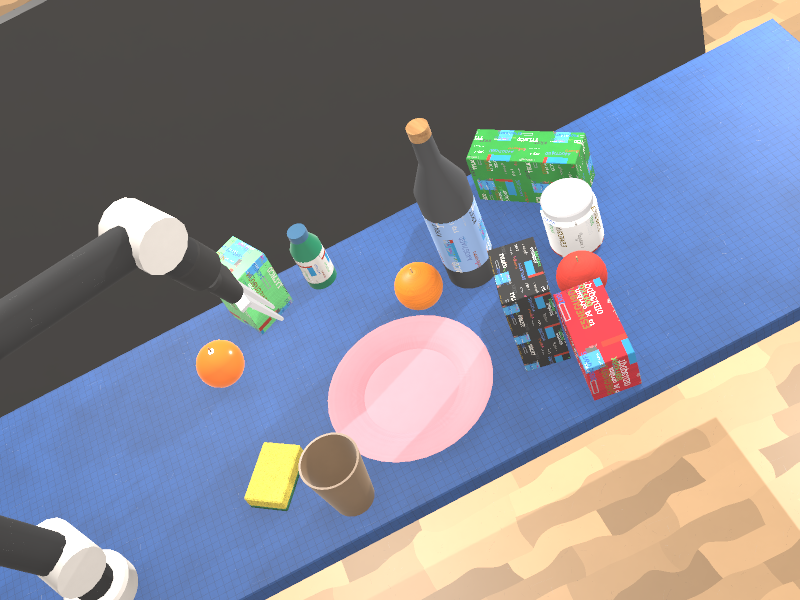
the bottle at [450, 211] distance from lens ... 1.5m.
measured distance the plate at [411, 388] to the sponge at [274, 477] ... 0.2m.
which farther the box at [598, 339] vs the spot at [354, 297] ... The spot at [354, 297].
the bottle at [450, 211] → the box at [598, 339] length ... 0.3m.
camera range to the spot at [209, 570] ... 1.5m.
depth to the spot at [337, 499] ... 1.4m.
farther from camera (the spot at [237, 299] vs the spot at [455, 146]) ... The spot at [455, 146].
